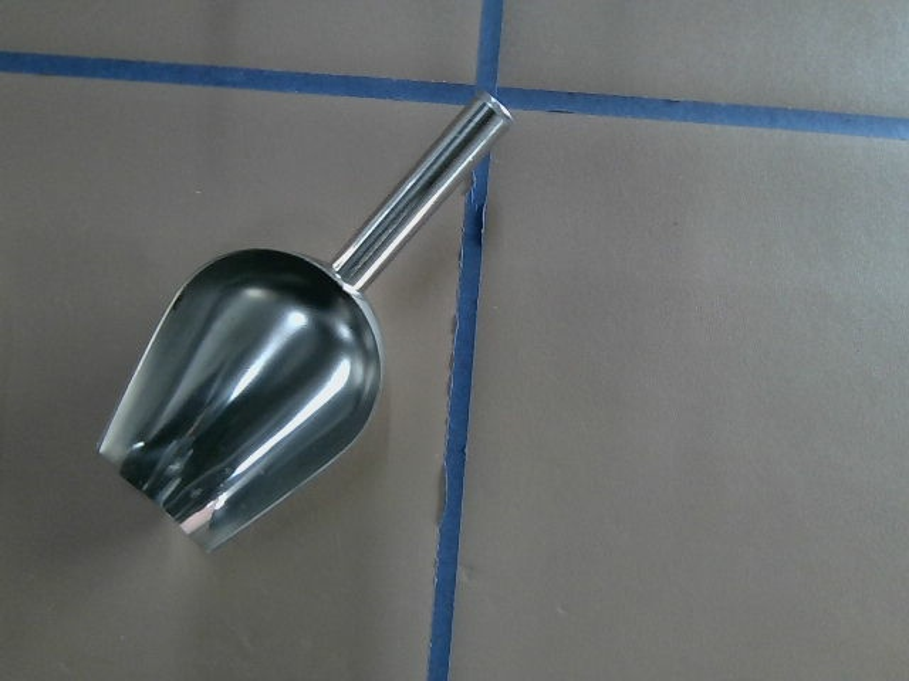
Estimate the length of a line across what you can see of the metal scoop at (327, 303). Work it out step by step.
True size: about 23.2 cm
Edges: (141, 490), (510, 121)
Size in pixels = sqrt((510 - 141)^2 + (490 - 121)^2) = 522 px
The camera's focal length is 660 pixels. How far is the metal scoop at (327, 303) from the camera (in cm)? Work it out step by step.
Distance = focal length * true size / size in pixels = 660 * 23.2 / 522 = 29.3 cm
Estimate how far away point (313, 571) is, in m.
0.319
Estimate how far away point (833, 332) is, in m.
0.316
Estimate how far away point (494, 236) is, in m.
0.316
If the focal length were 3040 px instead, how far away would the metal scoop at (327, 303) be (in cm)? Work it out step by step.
Distance = focal length * true size / size in pixels = 3040 * 23.2 / 522 = 135.1 cm
